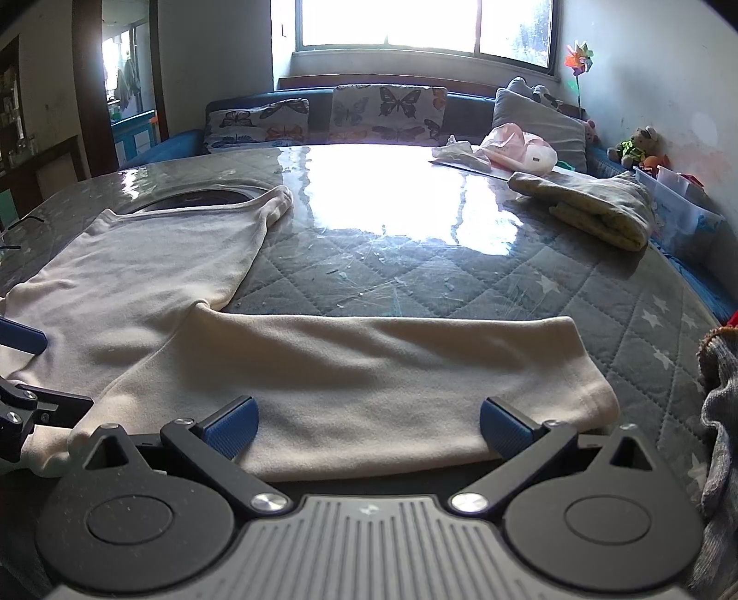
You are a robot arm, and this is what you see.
Compute the depth of the spot at 141,79 in camera coordinates.
A. 102.1 in
B. 52.6 in
-> A. 102.1 in
Identify whichever of the folded yellowish garment at pixel 600,208 and the pink bag at pixel 517,150 lies farther from the camera.
A. the pink bag
B. the folded yellowish garment
-> A. the pink bag
depth of the spot at 363,327
A. 2.4 in
B. 4.1 in
C. 7.2 in
D. 1.4 in
-> C. 7.2 in
The spot at 506,140 to the pink bag at pixel 517,150, how far?
A. 1.6 in
B. 3.2 in
-> A. 1.6 in
From where the camera sits, does the spot at 506,140 lie nearer than the spot at 590,483?
A. Yes
B. No
-> B. No
What is the Euclidean distance between the spot at 491,323 and the folded yellowish garment at pixel 600,208?
A. 5.2 in
B. 2.8 in
C. 9.8 in
-> C. 9.8 in
How far does the camera sit from the spot at 491,323?
A. 12.6 in
B. 7.1 in
C. 22.4 in
D. 4.0 in
-> B. 7.1 in
